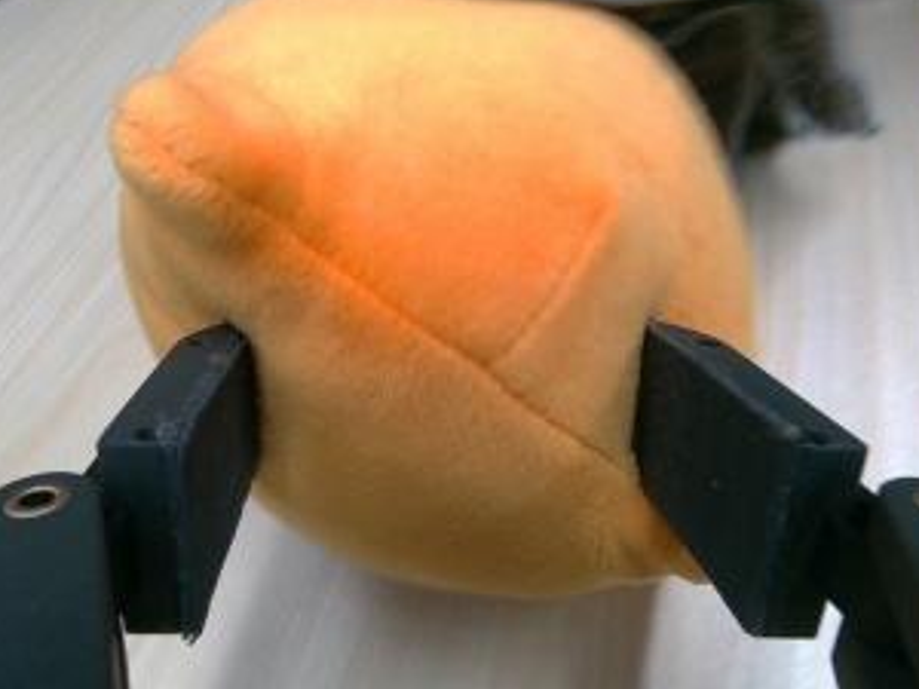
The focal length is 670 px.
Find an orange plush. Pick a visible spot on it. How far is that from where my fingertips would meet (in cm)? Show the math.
Where the fingertips would meet: pixel (442, 368), depth ≈ 11.4 cm
Orange plush: pixel (421, 160), depth ≈ 8.9 cm
Ahead = object depth − fingertip depth = 8.9 − 11.4 = -2.5 cm
Right of the fingertips ≈ -0.5 cm
Down from the fingertips ≈ -2.9 cm
Total distance = √(ahead² + right² + down²) = √((-2.5)² + (-0.5)² + (-2.9)²) = 3.9 cm
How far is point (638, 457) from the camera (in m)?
0.093
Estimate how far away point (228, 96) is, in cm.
8.6
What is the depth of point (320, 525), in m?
0.098
